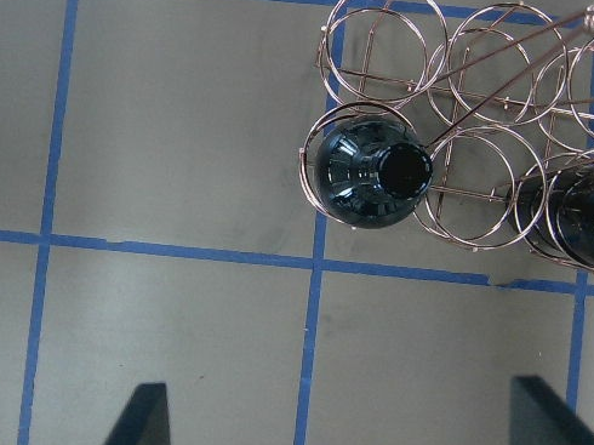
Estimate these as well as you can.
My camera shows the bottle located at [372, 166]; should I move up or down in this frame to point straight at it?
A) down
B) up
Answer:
B)
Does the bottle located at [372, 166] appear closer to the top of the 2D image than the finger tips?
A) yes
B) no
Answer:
A)
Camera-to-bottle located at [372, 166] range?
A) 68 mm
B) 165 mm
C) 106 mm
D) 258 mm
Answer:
D)
